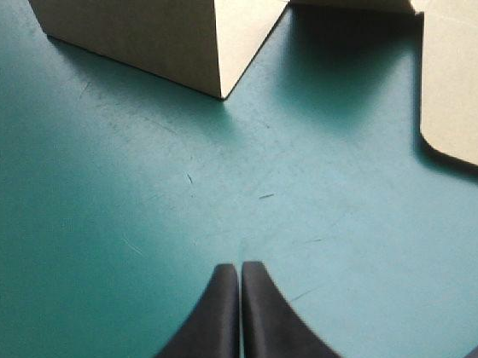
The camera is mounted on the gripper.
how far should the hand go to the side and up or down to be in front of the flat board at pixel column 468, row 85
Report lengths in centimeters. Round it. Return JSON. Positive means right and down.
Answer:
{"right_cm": 15, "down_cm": -3}
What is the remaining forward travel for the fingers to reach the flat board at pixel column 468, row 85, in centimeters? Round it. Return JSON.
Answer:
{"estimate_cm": 18}
